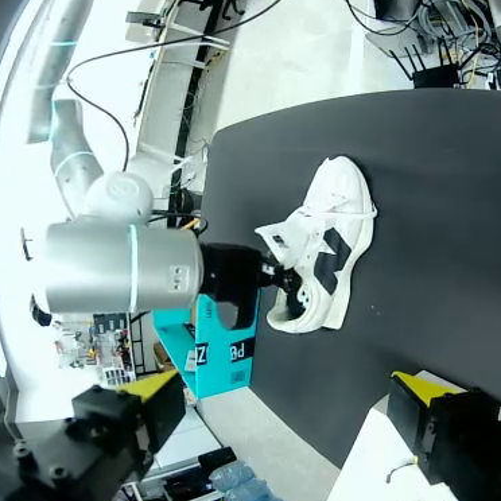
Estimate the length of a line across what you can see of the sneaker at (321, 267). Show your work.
Real size ≈ 24.5 cm
Opposite edges: (311, 182), (329, 327)
Size in pixels = √((329 − 311)² + (327 − 182)²) = 146 px
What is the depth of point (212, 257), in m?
0.324
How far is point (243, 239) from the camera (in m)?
0.706
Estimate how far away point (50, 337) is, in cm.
252.6
